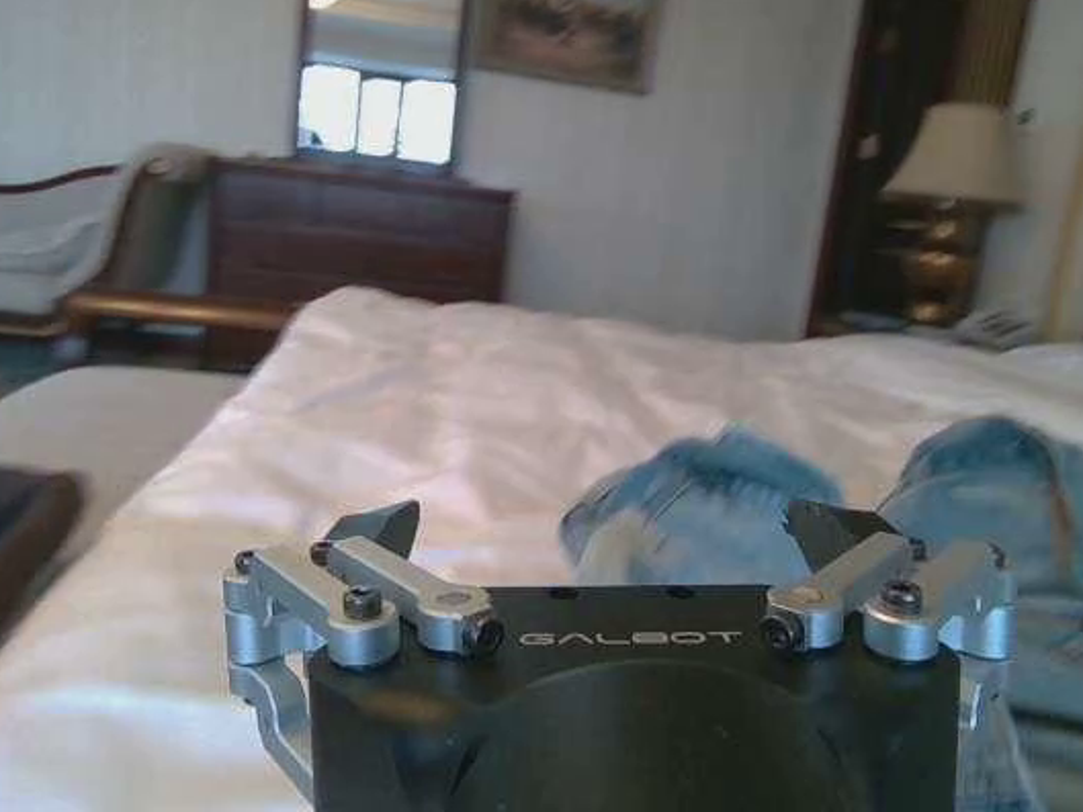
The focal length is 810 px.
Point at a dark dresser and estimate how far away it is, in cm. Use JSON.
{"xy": [301, 230], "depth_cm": 305.2}
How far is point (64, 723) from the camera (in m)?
0.336
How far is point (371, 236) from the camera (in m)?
3.103
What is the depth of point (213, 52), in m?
3.295
